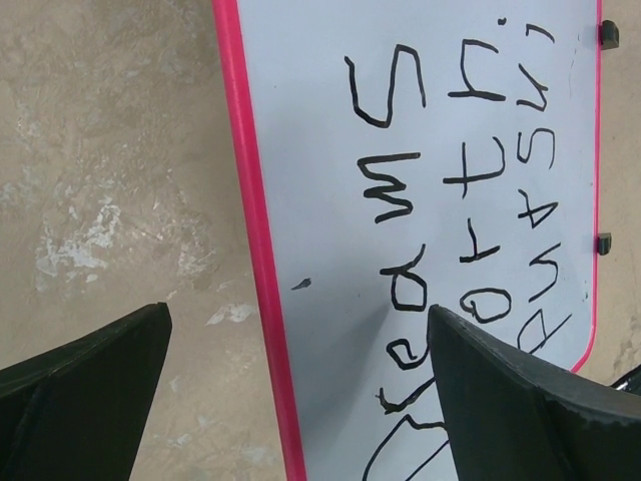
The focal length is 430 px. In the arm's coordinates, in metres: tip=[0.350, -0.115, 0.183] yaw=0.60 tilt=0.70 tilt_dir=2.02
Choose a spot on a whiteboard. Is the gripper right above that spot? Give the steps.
Whiteboard: at (414, 105)
Going straight down, the gripper lands at: (296, 314)
Gap right in the picture ≈ 0.048 m
Gap up in the picture ≈ 0.075 m
Picture right, in the arm's axes = (cos(yaw), sin(yaw)) = (cos(0.60), sin(0.60)) = (0.825, 0.565)
Picture up, in the arm's axes = (-sin(yaw), cos(yaw)) = (-0.565, 0.825)
Move = gap right × picture right + gap up × picture up = 0.048 × (0.825, 0.565) + 0.075 × (-0.565, 0.825) = (-0.003, 0.089) m
Goal = tip + move = (0.350, -0.115) + (-0.003, 0.089) = (0.347, -0.026) m
Length of the move = √((-0.003)² + 0.089²) = 0.089 m
Lined up (within 0.02 m)? 0.089 ≥ 0.02, so no
